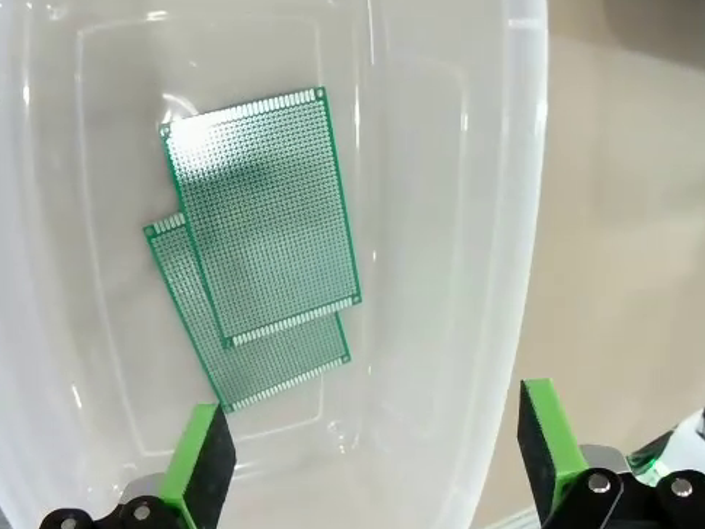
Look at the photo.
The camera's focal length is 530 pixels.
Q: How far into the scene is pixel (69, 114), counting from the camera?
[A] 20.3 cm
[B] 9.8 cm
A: [A]
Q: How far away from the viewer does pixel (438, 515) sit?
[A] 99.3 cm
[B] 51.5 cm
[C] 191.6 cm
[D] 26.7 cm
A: [D]
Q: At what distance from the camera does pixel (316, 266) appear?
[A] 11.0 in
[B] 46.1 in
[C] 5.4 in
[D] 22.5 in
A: [A]
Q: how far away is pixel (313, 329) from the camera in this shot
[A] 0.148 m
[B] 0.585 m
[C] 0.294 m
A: [C]
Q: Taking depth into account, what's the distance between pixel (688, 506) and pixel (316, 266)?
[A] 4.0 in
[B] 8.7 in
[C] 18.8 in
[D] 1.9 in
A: [B]
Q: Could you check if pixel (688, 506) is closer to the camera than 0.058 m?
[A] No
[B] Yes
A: [A]
